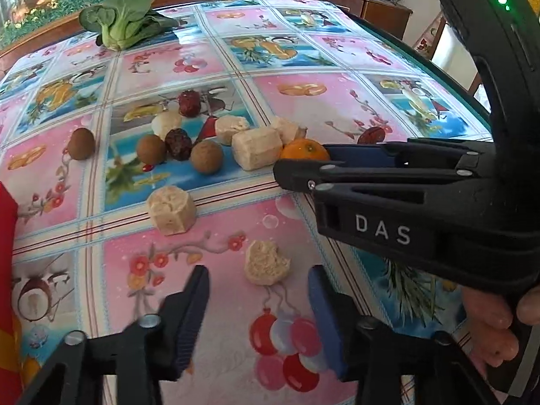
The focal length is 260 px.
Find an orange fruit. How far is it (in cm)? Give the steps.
Position in the image: (303, 148)
Endpoints: (283, 148), (326, 150)
Span in pixels = √((326 − 283)² + (150 − 148)²) = 43 px
Actual span ≈ 2.7 cm
Depth = focal length × actual span / span in pixels = 260 × 2.7 / 43 = 16.3 cm
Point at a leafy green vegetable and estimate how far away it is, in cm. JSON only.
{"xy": [126, 19], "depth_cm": 27.1}
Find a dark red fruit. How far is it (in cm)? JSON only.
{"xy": [178, 142], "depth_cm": 16.8}
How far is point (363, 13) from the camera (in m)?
1.037
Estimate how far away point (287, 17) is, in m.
0.403
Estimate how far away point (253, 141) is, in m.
0.160
